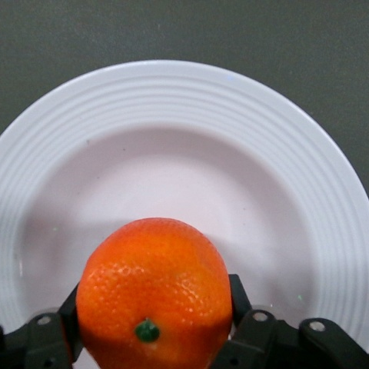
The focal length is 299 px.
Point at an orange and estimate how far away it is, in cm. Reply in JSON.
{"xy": [153, 291], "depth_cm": 11.0}
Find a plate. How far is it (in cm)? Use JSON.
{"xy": [24, 169], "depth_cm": 15.7}
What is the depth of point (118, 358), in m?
0.110
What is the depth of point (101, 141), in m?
0.155
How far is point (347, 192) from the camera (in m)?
0.145
